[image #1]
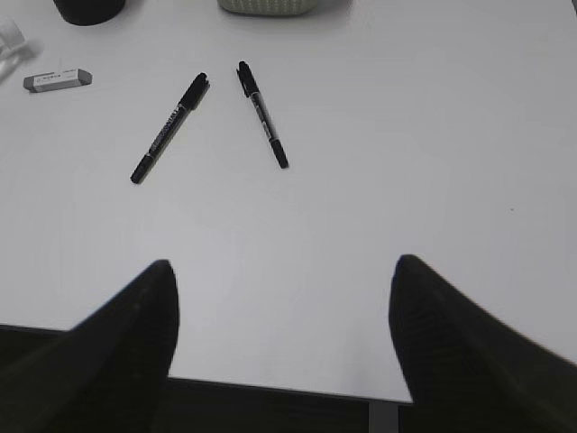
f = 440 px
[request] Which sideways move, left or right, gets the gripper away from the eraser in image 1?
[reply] right
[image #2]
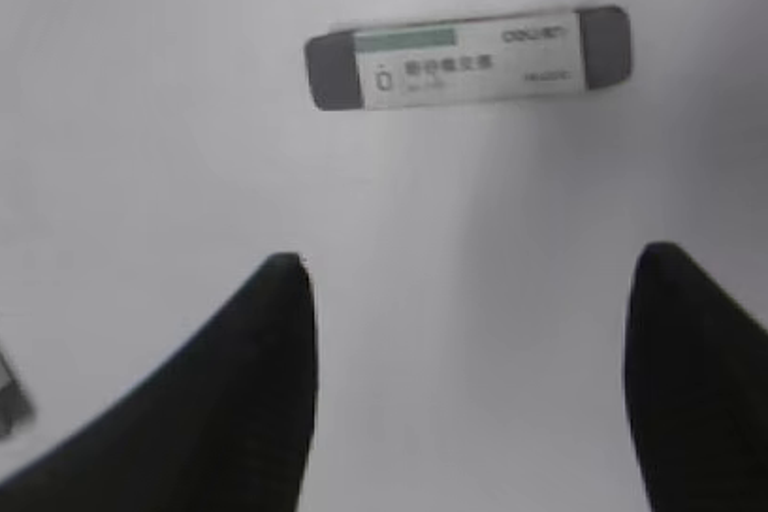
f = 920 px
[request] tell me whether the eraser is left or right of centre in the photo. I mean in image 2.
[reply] right
